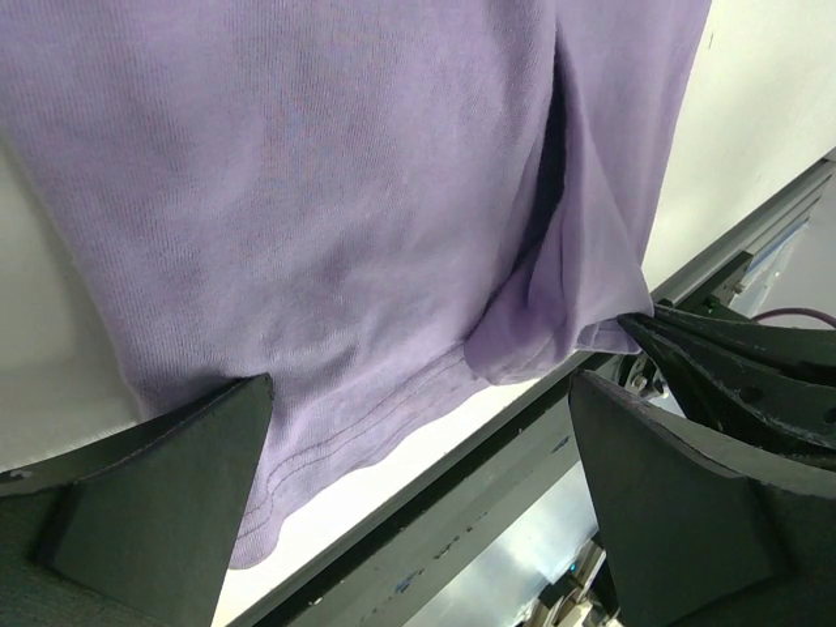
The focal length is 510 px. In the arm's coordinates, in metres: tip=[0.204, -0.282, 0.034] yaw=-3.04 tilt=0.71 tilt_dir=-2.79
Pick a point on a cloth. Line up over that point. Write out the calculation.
Cloth: pixel (327, 235)
Where the gripper would land: (373, 343)
Offset right in the image ≈ -0.010 m
Offset up in the image ≈ 0.043 m
Image right, in the arm's axes = (cos(yaw), sin(yaw)) = (cos(-3.04), sin(-3.04)) = (-0.995, -0.101)
Image up, in the arm's axes = (-sin(yaw), cos(yaw)) = (0.101, -0.995)
Move = offset right · image right + offset up · image up = -0.010 · (-0.995, -0.101) + 0.043 · (0.101, -0.995) = (0.014, -0.042) m
Goal = tip + move = (0.204, -0.282) + (0.014, -0.042) = (0.218, -0.324) m
Length of the move = √(0.014² + (-0.042)²) = 0.044 m
Lined up before moving (within 0.02 m)? 0.044 ≥ 0.02, so no
